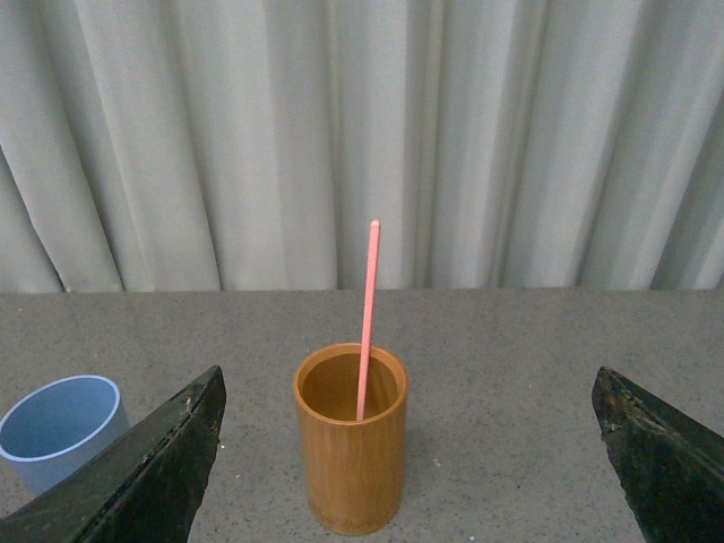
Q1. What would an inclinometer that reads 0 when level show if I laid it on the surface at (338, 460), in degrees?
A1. 89 deg

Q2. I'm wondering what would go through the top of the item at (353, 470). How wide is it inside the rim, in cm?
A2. 8 cm

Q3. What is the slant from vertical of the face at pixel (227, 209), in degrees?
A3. 5 deg

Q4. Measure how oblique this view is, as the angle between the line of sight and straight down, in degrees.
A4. 60 deg

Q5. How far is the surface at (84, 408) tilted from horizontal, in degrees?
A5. 85 deg

